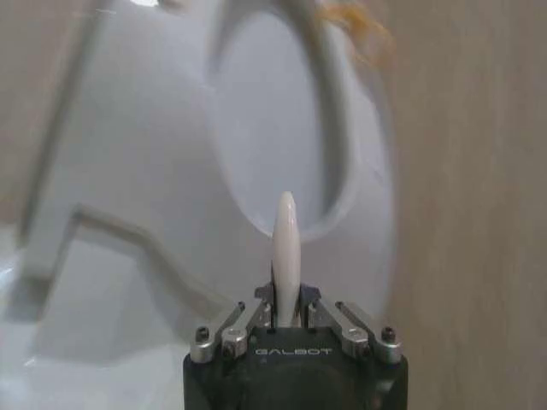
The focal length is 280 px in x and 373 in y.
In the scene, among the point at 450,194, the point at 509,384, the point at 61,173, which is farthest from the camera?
the point at 450,194

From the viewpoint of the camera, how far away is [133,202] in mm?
226

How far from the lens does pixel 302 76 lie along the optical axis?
426 millimetres

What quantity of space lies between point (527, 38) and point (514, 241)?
1.108 ft

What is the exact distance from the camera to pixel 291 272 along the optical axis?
7.23 inches

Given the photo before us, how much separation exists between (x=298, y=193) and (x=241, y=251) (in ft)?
0.452

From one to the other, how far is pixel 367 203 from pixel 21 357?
0.357 metres

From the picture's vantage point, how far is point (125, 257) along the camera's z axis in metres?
0.233

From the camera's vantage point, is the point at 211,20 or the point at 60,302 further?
the point at 211,20

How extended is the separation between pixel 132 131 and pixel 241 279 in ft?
0.461

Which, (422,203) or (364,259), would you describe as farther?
(422,203)

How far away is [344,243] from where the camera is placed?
1.123ft

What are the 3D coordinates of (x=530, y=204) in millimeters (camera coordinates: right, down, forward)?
(467, -7, 503)

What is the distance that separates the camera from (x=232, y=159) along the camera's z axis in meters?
0.339

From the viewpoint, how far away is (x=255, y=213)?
28.3cm

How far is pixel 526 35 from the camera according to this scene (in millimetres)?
587

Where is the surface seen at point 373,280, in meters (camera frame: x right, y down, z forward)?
(0.129, 0.072, 0.371)

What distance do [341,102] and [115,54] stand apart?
281 mm

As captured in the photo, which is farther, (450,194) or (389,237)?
(450,194)

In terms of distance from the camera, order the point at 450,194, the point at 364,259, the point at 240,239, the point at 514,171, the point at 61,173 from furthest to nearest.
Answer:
1. the point at 450,194
2. the point at 514,171
3. the point at 364,259
4. the point at 240,239
5. the point at 61,173

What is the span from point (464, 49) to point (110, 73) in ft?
2.641

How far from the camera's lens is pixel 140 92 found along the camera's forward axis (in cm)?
22.3

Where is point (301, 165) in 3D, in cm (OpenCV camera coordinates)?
(3.5, -4.7, 39.4)
